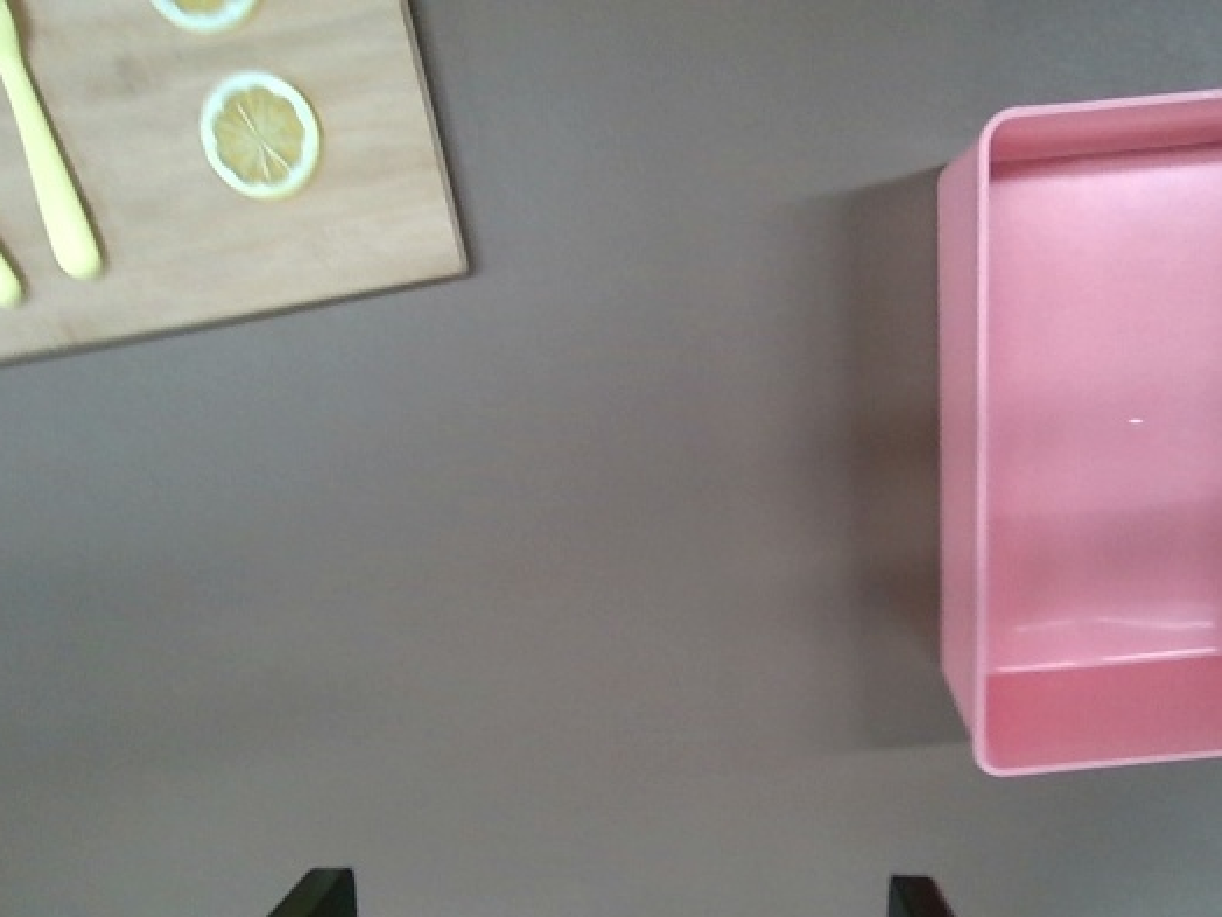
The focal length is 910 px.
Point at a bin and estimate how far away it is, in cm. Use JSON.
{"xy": [1150, 465], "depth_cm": 52.7}
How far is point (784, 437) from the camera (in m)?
0.521
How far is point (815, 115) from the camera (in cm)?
47.0
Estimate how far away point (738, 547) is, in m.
0.540
